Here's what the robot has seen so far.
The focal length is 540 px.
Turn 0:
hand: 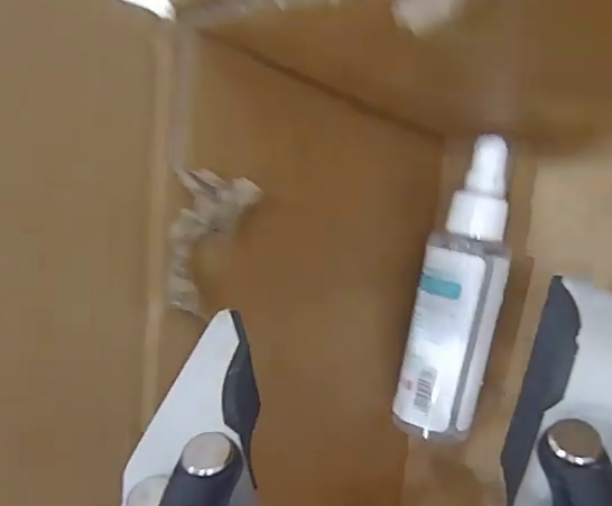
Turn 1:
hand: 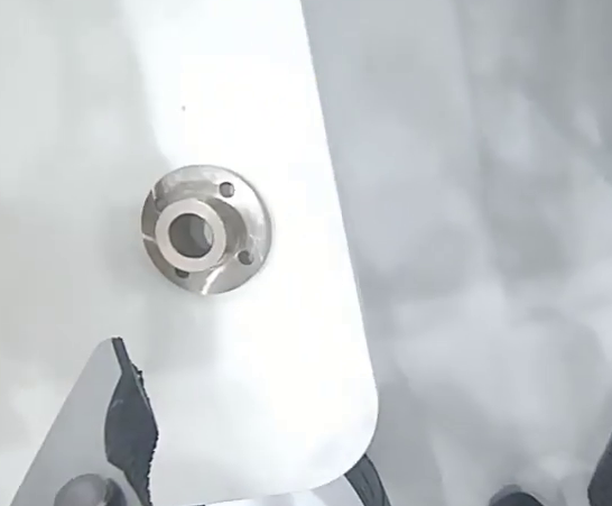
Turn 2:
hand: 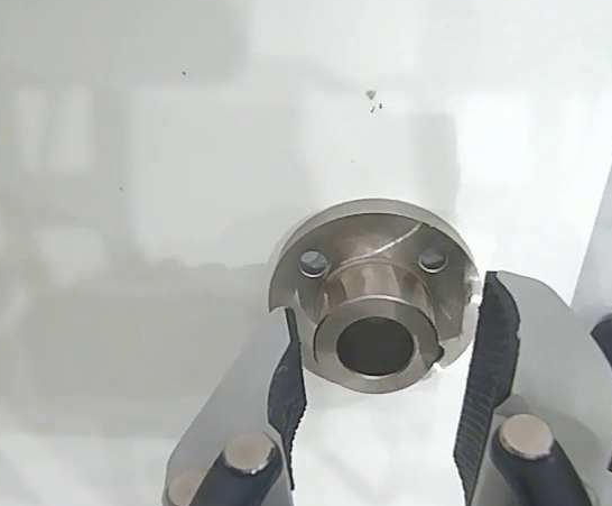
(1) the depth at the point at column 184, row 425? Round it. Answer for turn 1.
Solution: 11 inches
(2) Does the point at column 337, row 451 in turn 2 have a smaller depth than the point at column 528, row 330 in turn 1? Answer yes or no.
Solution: yes
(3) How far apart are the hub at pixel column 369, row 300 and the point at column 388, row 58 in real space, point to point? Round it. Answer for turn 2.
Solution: 2 inches
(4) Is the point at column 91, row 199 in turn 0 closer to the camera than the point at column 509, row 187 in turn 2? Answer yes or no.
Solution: no
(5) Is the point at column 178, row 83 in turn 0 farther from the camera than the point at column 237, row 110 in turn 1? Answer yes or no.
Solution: no
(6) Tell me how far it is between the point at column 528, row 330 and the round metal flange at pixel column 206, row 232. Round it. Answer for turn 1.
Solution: 28 inches
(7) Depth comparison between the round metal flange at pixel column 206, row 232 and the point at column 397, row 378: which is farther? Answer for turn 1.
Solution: the point at column 397, row 378
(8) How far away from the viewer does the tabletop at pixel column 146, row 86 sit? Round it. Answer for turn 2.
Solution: 5 inches
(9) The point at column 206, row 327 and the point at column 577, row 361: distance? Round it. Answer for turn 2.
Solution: 4 inches
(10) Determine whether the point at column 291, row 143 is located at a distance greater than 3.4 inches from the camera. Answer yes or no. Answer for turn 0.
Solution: yes
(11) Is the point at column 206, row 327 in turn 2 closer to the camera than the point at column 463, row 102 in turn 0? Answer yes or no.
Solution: yes
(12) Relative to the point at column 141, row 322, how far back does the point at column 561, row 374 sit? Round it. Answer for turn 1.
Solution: 22 inches
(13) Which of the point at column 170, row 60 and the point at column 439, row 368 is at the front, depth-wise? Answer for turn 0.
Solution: the point at column 170, row 60
